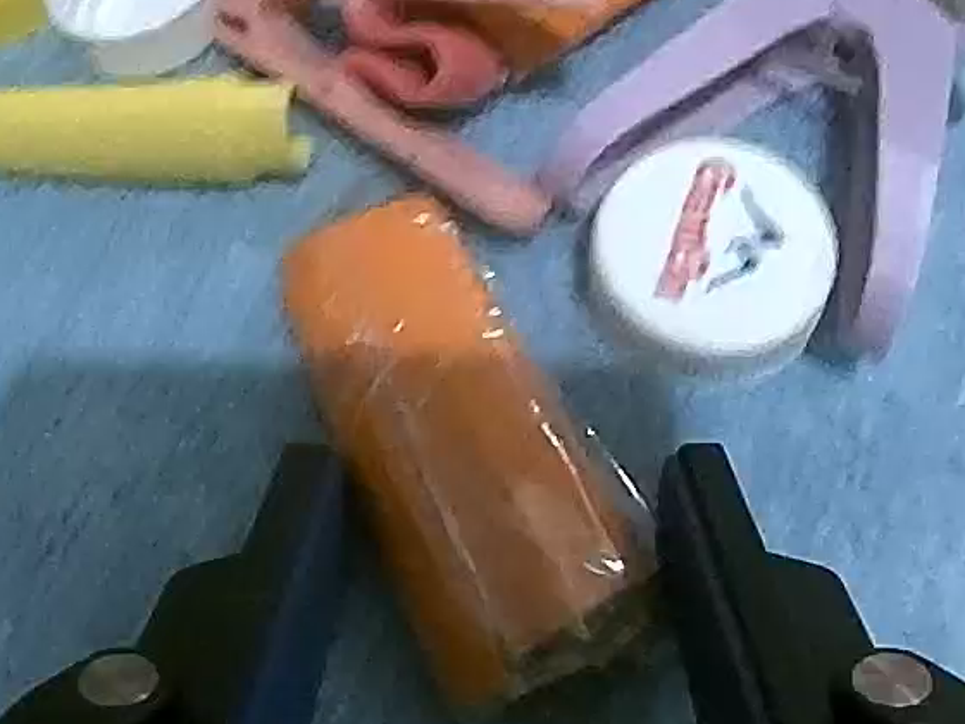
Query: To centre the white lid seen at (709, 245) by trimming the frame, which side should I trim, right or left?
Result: left
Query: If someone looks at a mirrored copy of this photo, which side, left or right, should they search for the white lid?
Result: left
